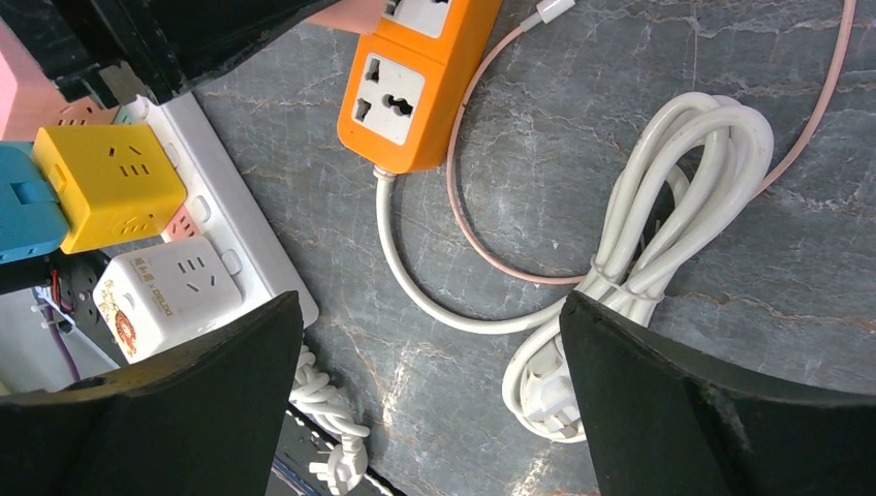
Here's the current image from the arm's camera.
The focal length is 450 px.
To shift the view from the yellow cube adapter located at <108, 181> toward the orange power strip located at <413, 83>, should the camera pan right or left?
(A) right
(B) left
A
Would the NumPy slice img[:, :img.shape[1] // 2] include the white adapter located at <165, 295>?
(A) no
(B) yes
B
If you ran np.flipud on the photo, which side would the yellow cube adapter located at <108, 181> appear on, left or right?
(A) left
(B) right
A
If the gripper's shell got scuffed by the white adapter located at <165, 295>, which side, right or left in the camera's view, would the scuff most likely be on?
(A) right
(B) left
B
